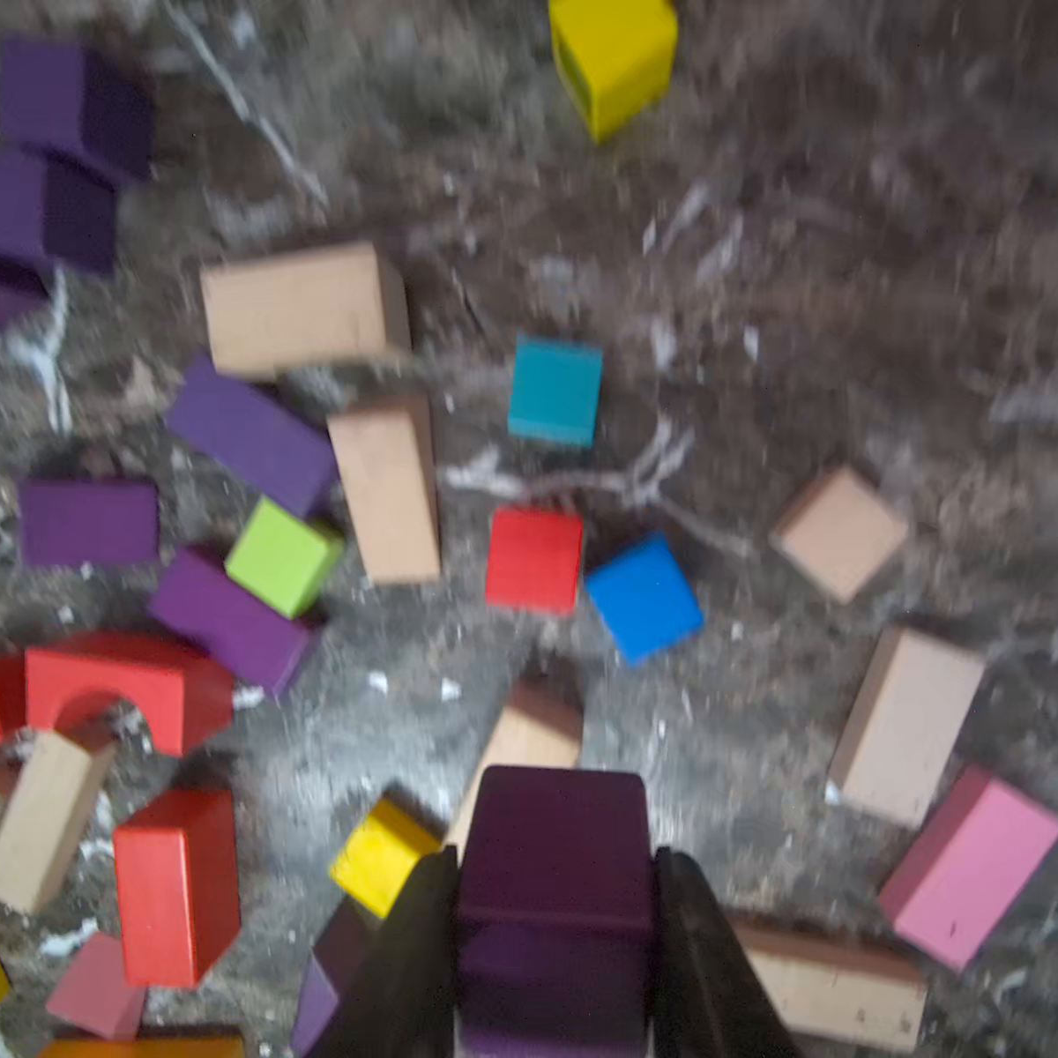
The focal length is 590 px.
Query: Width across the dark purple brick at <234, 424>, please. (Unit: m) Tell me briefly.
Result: The dark purple brick at <234, 424> measures 0.029 m across.
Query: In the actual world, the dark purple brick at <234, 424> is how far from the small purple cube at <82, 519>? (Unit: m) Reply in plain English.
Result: Straight-line distance, the dark purple brick at <234, 424> to the small purple cube at <82, 519>: 0.067 m.
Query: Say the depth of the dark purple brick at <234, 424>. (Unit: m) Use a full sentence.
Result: Judging by eye, the dark purple brick at <234, 424> is 0.212 m from the camera.
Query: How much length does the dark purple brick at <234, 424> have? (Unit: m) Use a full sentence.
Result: The longest measurement of the dark purple brick at <234, 424> is around 0.063 m.
